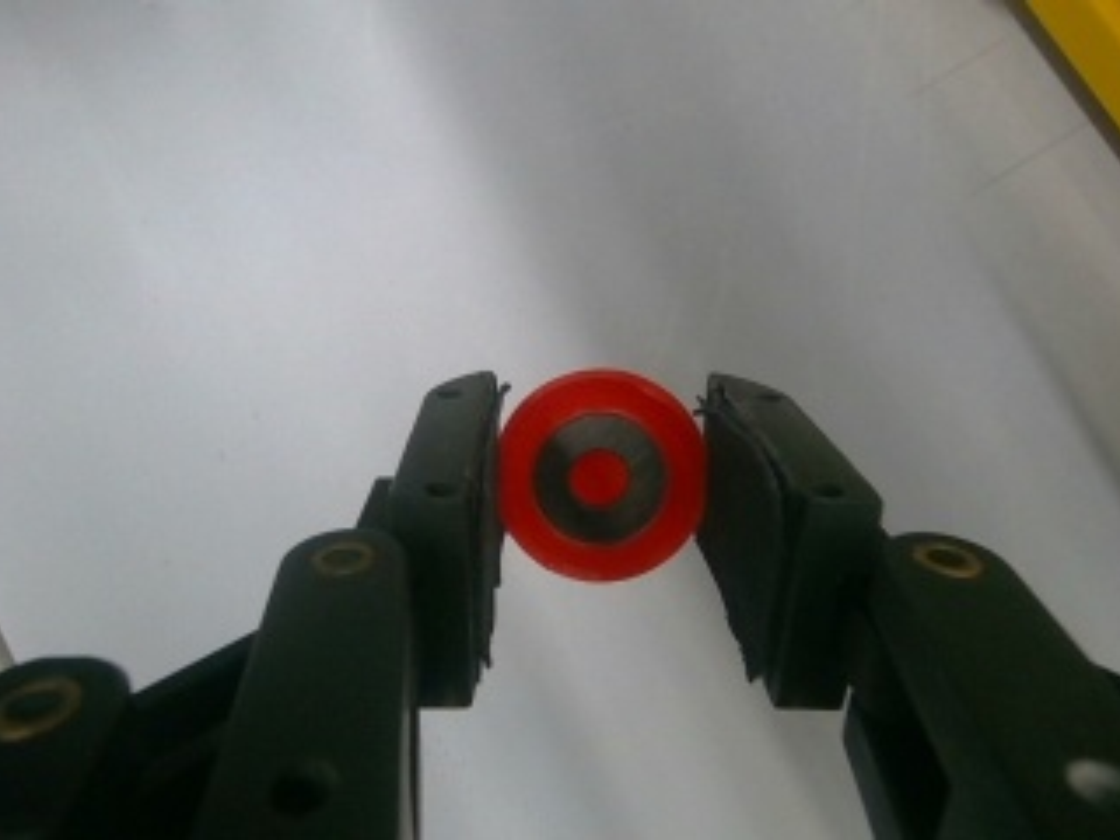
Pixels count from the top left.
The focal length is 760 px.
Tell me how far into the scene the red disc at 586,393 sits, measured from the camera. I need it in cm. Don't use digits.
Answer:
Nine centimetres.
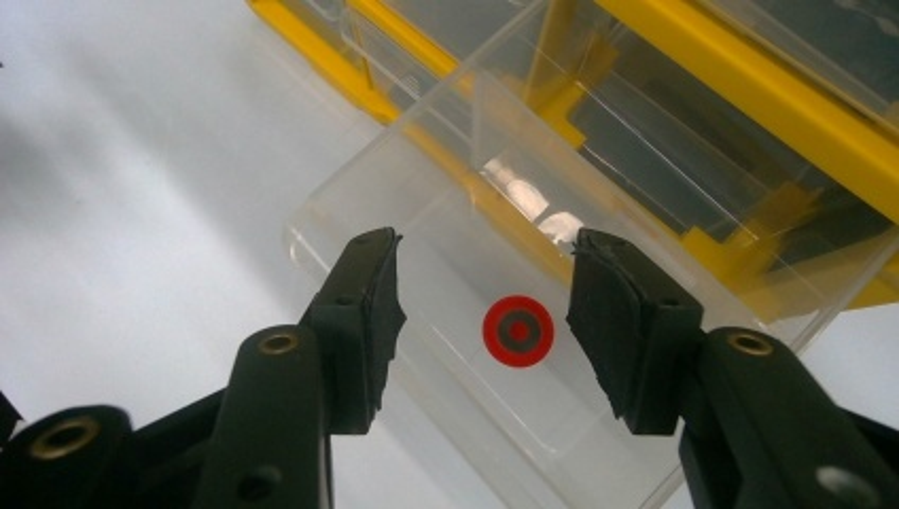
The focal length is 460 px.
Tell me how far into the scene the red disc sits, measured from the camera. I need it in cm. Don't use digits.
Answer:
Nineteen centimetres.
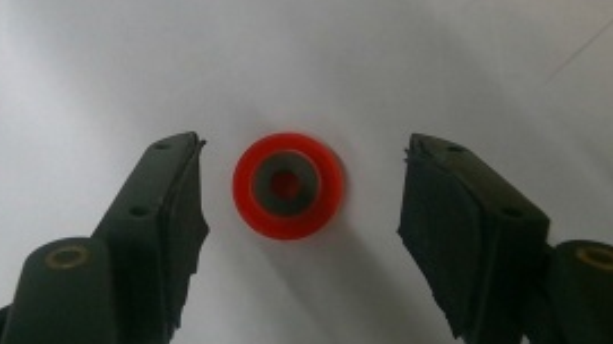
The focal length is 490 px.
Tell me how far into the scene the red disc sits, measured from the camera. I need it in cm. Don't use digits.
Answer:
Thirteen centimetres.
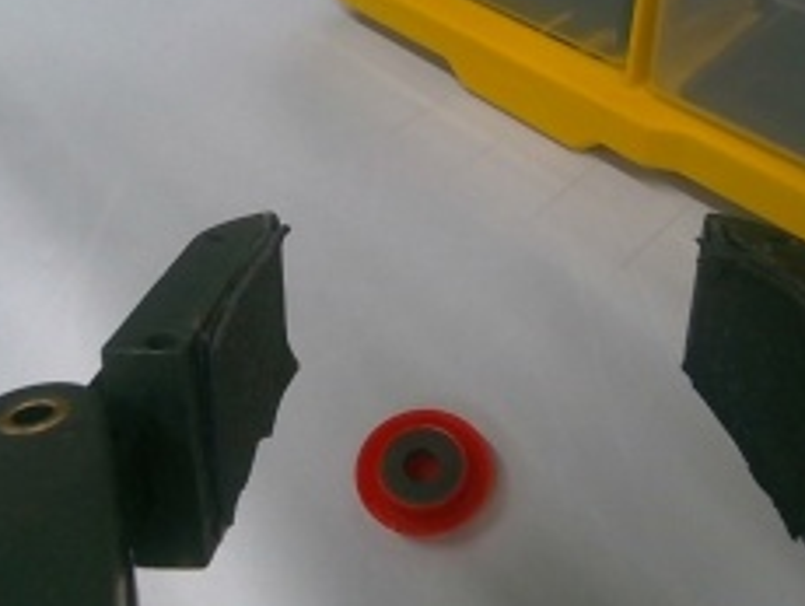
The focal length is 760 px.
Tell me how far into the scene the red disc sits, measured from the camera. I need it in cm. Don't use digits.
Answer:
Sixteen centimetres.
